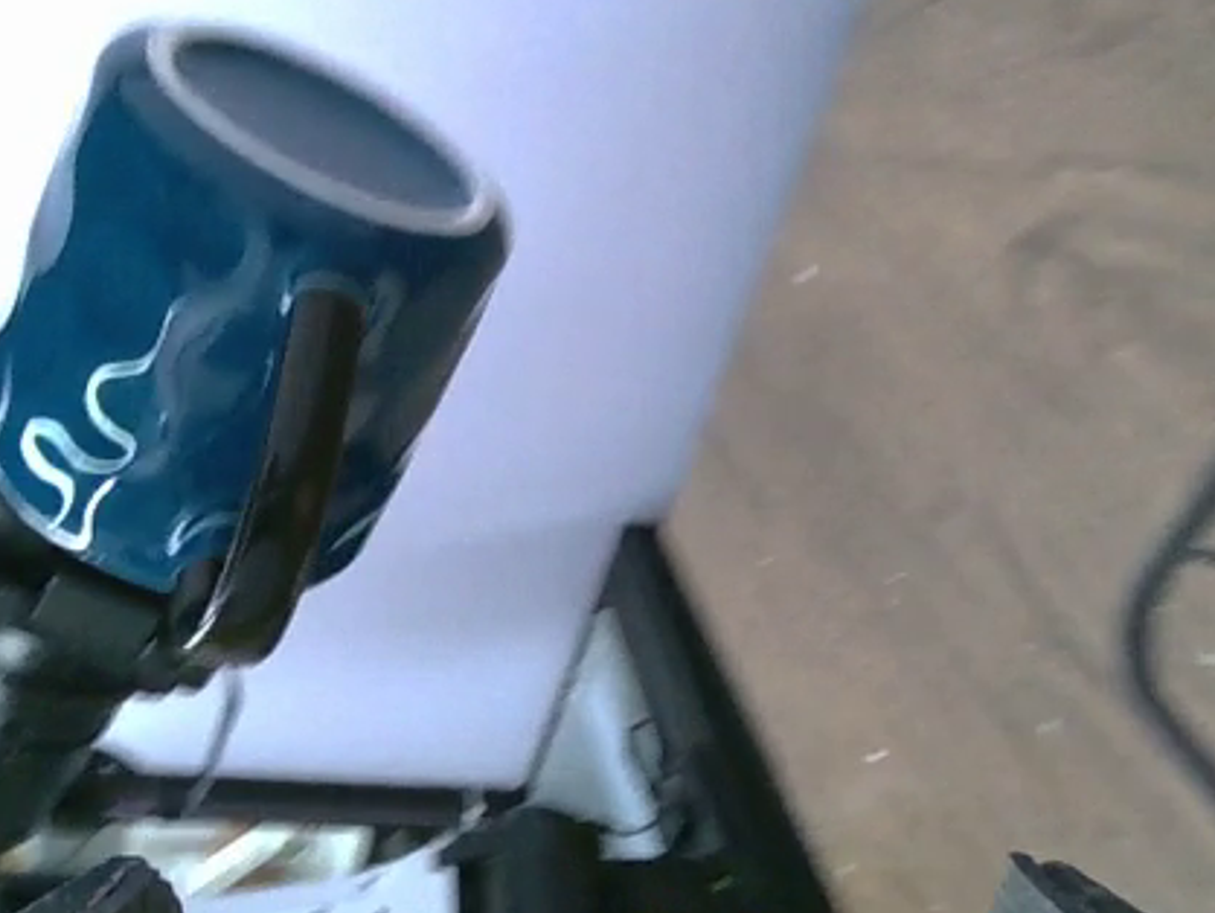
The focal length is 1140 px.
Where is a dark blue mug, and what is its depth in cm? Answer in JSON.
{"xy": [263, 254], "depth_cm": 18.9}
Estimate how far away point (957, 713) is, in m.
0.449
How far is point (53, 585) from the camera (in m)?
0.257
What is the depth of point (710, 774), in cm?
62.1
